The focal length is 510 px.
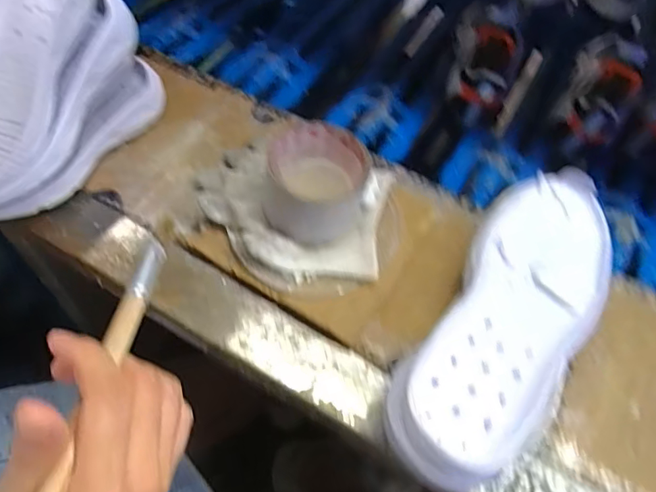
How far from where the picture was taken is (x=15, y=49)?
1.261 ft

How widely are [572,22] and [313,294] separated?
574 mm

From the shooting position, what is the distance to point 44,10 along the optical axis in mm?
389

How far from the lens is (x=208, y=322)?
40.5cm

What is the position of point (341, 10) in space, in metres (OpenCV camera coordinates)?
(0.018, -0.328, 0.698)

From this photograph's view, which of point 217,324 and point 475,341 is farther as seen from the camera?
point 217,324

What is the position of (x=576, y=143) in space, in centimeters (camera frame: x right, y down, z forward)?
(26.7, -11.1, 55.9)

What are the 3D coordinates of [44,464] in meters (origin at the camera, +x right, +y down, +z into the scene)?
(-0.109, 0.083, 0.195)

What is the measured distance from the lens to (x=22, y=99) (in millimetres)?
383

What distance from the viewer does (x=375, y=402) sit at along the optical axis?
38.0 centimetres

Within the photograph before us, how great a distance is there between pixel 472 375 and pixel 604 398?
0.130 meters

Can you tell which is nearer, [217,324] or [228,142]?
[217,324]

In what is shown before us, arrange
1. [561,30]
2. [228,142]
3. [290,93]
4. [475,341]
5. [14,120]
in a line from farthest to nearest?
1. [561,30]
2. [290,93]
3. [228,142]
4. [14,120]
5. [475,341]

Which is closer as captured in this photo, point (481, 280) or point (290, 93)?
point (481, 280)

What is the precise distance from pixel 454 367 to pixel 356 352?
86 mm

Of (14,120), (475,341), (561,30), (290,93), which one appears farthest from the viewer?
(561,30)

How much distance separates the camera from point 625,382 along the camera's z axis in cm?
40.3

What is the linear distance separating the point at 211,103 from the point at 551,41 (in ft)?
1.642

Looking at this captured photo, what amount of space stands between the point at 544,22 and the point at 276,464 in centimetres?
78.4

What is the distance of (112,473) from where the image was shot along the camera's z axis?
20.5 cm

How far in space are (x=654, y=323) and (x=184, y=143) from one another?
0.438 meters

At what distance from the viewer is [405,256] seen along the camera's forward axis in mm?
433

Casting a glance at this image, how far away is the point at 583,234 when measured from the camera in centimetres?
40.2
